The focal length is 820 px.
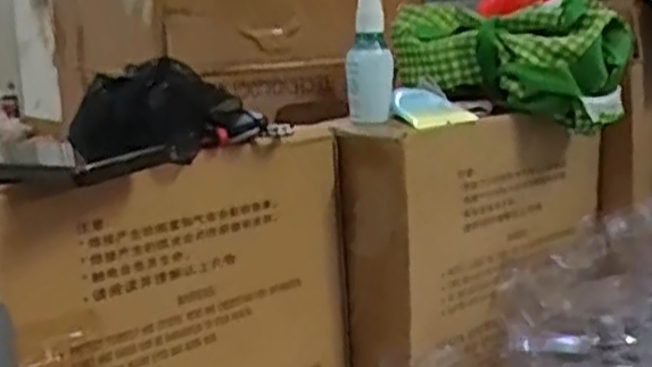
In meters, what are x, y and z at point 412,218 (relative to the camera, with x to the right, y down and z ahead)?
(0.067, 0.027, 0.634)

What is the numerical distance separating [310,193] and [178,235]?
11.8cm

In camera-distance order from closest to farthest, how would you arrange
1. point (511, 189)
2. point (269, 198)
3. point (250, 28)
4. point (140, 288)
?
point (140, 288) → point (269, 198) → point (511, 189) → point (250, 28)

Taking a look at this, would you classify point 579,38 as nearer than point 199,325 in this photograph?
No

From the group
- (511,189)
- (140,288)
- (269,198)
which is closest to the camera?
(140,288)

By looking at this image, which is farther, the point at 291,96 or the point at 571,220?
the point at 291,96

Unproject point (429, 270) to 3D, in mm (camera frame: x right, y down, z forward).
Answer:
(83, 70, 657)

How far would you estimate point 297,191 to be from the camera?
642 millimetres

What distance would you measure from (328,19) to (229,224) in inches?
15.73

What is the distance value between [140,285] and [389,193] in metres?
0.198

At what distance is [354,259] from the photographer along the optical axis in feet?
2.241

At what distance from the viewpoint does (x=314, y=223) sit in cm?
65.7

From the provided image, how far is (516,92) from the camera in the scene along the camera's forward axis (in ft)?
2.319

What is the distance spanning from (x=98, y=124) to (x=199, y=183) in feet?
0.304

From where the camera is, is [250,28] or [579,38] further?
[250,28]

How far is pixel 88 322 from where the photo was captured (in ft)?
1.799

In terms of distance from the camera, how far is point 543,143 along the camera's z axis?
0.761m

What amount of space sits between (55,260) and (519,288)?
1.347 feet

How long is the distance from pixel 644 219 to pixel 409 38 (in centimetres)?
26.9

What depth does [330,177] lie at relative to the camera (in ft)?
2.157

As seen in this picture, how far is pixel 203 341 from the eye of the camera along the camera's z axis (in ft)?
1.995

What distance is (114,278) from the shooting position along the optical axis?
1.828 feet

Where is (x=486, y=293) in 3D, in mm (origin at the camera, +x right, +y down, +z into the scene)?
(140, 97, 715)
